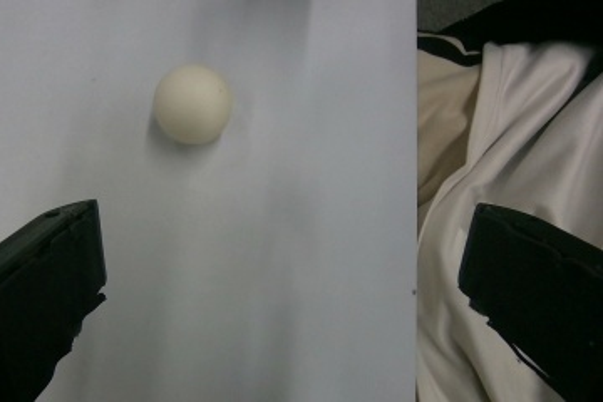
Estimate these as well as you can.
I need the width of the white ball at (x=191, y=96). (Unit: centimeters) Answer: The span of the white ball at (x=191, y=96) from edge to edge is 3.8 cm.
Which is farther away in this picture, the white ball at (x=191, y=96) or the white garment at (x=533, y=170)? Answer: Between the white ball at (x=191, y=96) and the white garment at (x=533, y=170), the more distant from the lens is the white garment.
